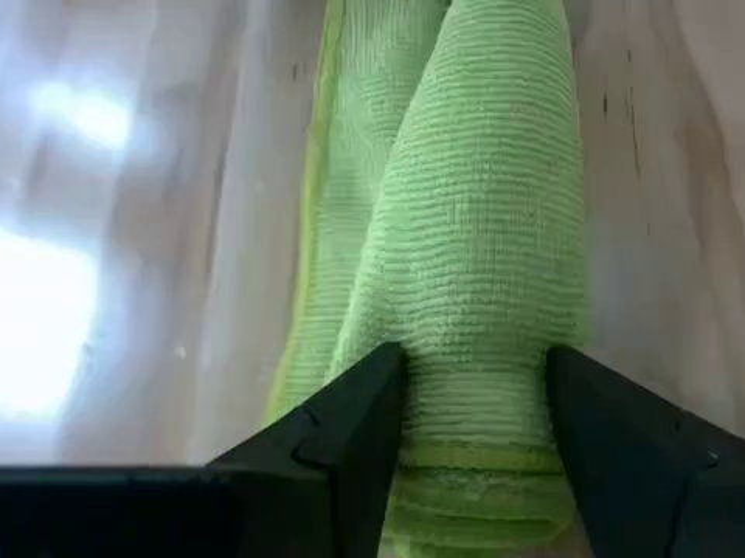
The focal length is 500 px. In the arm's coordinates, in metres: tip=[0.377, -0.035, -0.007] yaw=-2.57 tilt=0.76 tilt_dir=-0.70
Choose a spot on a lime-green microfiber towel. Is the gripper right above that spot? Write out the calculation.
Lime-green microfiber towel: pixel (443, 264)
Where the gripper would land: (485, 370)
Error right in the image: about -0.005 m
Error up in the image: about 0.020 m
Image right, in the arm's axes = (cos(yaw), sin(yaw)) = (cos(-2.57), sin(-2.57)) = (-0.841, -0.541)
Image up, in the arm's axes = (-sin(yaw), cos(yaw)) = (0.541, -0.841)
Move = error right * image right + error up * image up = -0.005 * (-0.841, -0.541) + 0.020 * (0.541, -0.841) = (0.015, -0.014) m
New position = tip + move = (0.377, -0.035) + (0.015, -0.014) = (0.392, -0.049) m
Distance to move = sqrt(0.015^2 + (-0.014)^2) = 0.021 m
Lined up (within 0.02 m)? 0.021 >= 0.02, so no
